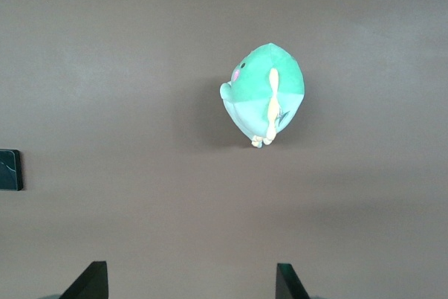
Input: Determine the left-right offset of the plush from the fingertips.
Output: right: 8.1 centimetres
Input: Depth estimate for the plush, please.
Output: around 38.5 centimetres
Input: In the eye-in-hand camera, how far vertically is the plush from the gripper's approach line?
Output: up: 12.8 centimetres
